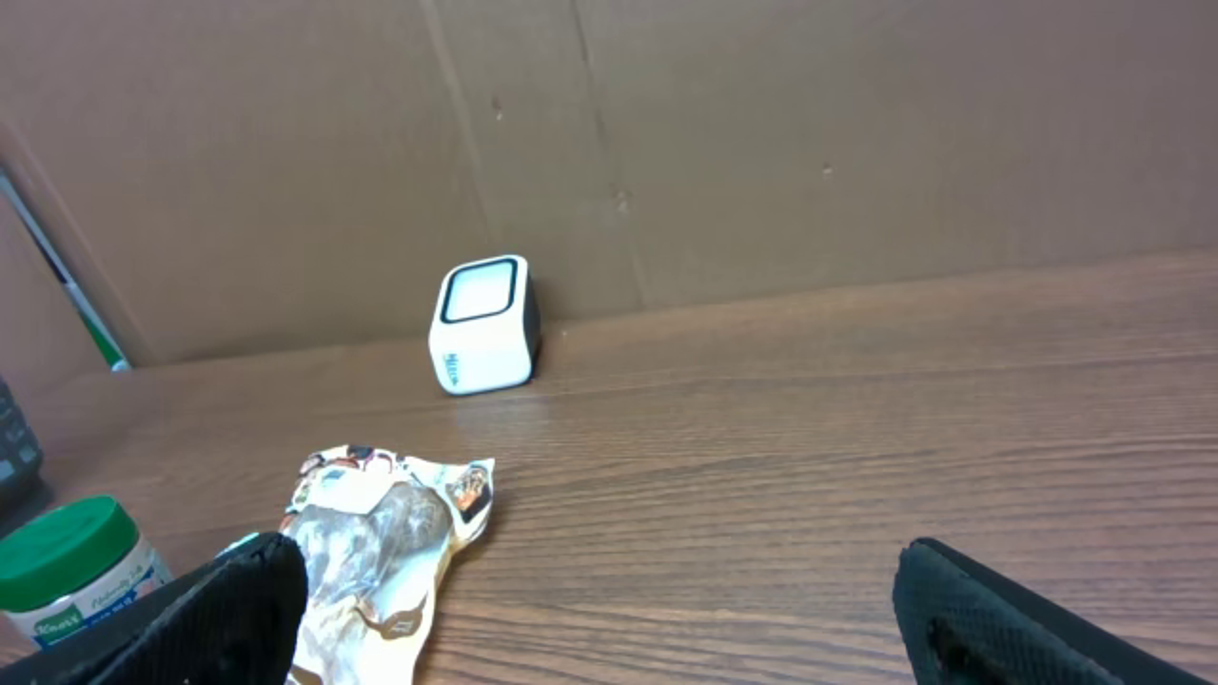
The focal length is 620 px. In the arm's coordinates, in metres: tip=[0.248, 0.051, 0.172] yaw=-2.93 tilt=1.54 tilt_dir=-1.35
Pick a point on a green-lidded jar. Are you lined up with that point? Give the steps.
Green-lidded jar: pixel (82, 564)
Going straight down, the gripper lands: below the image
Offset right in the image ≈ -0.315 m
Offset up in the image ≈ 0.168 m
Image right, in the arm's axes = (cos(yaw), sin(yaw)) = (cos(-2.93), sin(-2.93)) = (-0.978, -0.210)
Image up, in the arm's axes = (-sin(yaw), cos(yaw)) = (0.210, -0.978)
Move = offset right · image right + offset up · image up = -0.315 · (-0.978, -0.210) + 0.168 · (0.210, -0.978) = (0.343, -0.098) m
Target = tip + move = (0.248, 0.051) + (0.343, -0.098) = (0.591, -0.047) m
Distance to move = √(0.343² + (-0.098)²) = 0.357 m
Lined up (within 0.02 m)? 0.357 ≥ 0.02, so no
